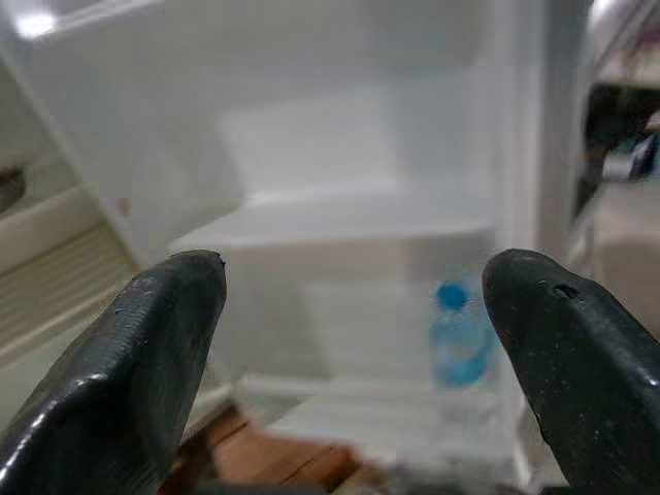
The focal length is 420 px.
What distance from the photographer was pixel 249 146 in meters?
0.40

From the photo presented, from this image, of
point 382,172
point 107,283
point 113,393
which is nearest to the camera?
point 113,393

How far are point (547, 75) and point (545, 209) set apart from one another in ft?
0.31

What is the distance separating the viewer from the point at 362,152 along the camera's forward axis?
0.37 metres

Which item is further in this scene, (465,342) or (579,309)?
(465,342)

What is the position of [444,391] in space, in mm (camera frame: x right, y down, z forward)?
(128, 166, 480)

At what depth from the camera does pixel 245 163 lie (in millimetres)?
416

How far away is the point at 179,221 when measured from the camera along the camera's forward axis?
443mm

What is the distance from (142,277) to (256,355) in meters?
0.51

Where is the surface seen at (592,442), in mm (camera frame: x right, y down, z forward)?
(42, 32, 67)

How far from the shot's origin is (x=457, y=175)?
34.4cm

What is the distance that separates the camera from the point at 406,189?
0.36 m

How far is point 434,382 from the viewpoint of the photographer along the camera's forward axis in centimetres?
50.1

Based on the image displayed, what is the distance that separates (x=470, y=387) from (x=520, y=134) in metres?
0.30

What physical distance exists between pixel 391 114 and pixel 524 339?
280mm

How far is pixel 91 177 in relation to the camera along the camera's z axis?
37.8 cm

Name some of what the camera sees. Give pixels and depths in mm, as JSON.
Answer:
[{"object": "bottle", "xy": [457, 335], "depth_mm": 437}]

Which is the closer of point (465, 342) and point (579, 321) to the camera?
point (579, 321)
